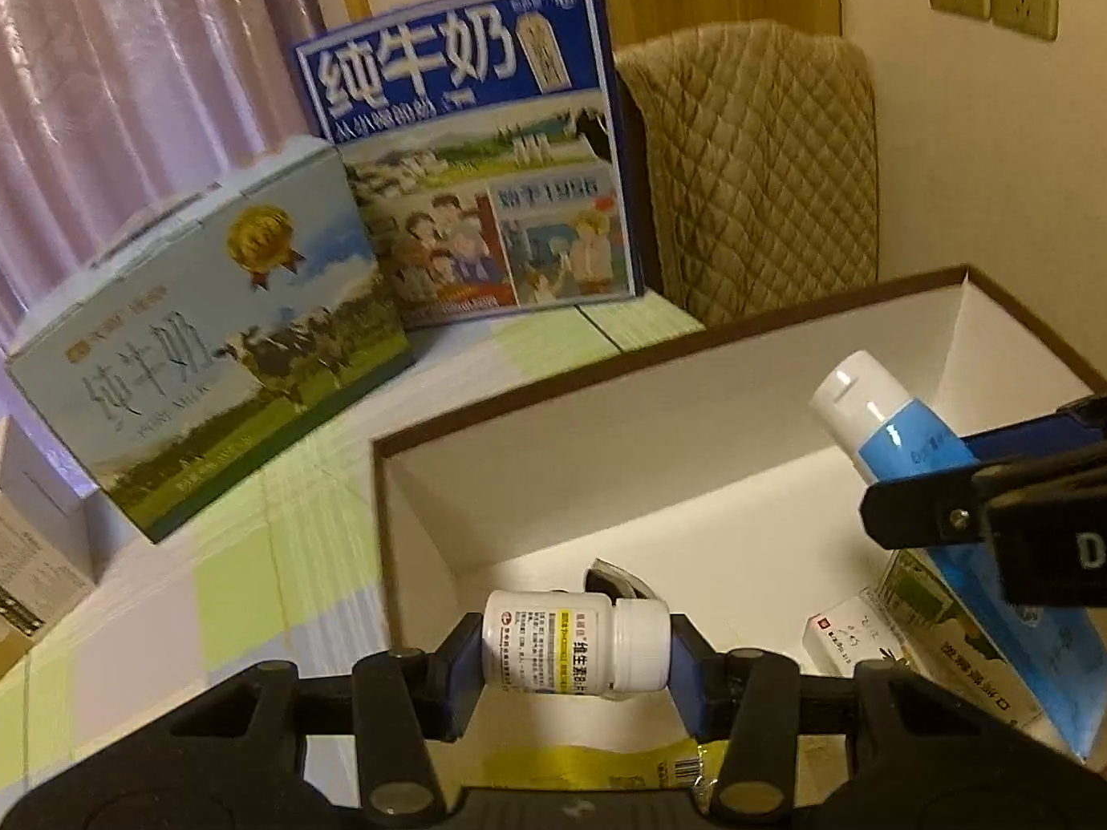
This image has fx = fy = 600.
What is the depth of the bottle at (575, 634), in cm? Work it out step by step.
True span ≈ 2.5 cm
Edge pixels: (574, 694), (577, 594)
Apparent span = sqrt((577 - 574)^2 + (694 - 594)^2) = 100 px
Depth = focal length * true span / apparent span = 600 * 2.5 / 100 = 15.0 cm
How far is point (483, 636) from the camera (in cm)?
14.1
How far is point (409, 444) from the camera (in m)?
0.264
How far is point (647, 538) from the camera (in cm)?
34.1
